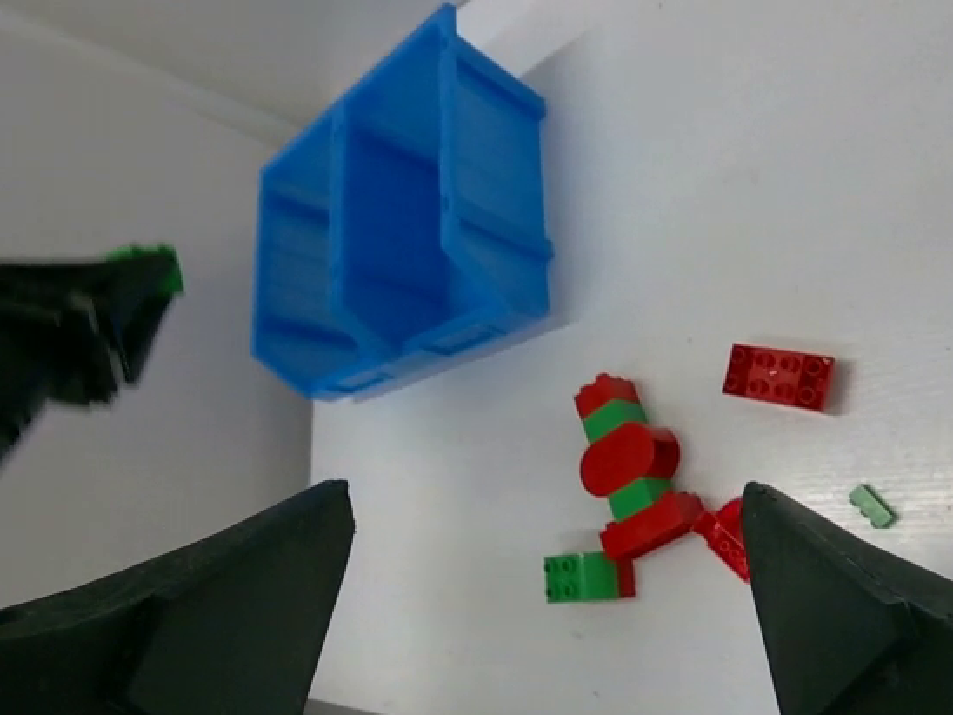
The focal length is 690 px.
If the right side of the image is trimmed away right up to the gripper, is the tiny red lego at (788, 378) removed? yes
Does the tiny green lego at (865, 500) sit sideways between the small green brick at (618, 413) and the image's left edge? no
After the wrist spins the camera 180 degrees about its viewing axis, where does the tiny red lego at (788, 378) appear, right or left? left
